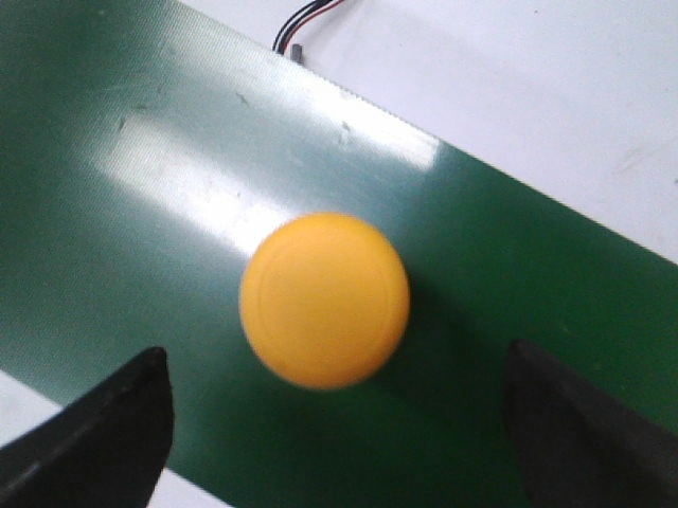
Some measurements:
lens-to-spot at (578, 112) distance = 265 millimetres.
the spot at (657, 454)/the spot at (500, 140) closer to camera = The spot at (657, 454).
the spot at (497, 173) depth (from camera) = 193 millimetres.
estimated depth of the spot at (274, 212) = 193 millimetres.
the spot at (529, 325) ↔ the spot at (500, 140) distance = 112 millimetres.
